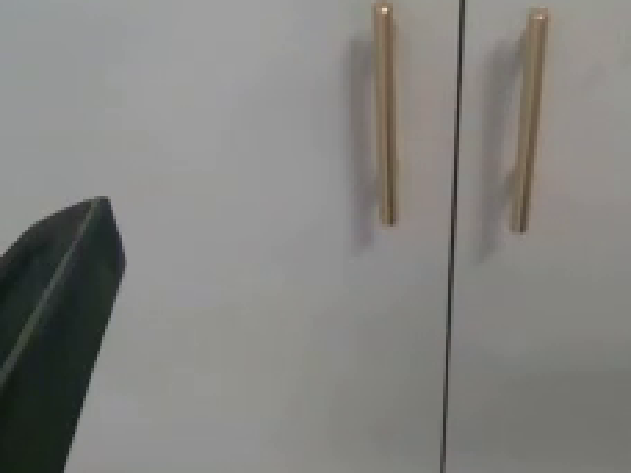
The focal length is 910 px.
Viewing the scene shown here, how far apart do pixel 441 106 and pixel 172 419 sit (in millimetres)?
364

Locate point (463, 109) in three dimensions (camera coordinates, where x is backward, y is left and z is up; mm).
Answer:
(-480, -80, 68)

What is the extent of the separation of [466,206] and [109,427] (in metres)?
0.369

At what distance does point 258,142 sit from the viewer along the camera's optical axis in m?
0.517

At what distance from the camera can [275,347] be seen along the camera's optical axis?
63.9cm

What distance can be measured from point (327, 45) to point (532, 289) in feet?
0.688

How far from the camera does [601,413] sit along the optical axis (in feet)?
2.099

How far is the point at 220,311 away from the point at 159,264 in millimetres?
54

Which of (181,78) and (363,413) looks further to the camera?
(363,413)

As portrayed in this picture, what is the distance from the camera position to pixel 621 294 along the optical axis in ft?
1.822

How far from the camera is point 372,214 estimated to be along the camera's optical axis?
1.775 feet

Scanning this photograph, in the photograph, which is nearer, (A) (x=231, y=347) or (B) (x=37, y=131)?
(B) (x=37, y=131)

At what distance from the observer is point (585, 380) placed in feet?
2.021

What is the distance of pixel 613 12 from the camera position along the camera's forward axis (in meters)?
0.428

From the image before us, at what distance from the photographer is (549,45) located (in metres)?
0.446

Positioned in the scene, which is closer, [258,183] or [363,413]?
[258,183]

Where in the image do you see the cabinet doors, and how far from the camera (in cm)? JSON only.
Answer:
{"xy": [233, 225], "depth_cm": 56.3}

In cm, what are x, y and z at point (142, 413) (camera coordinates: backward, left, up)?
(-71.5, 13.5, -14.0)
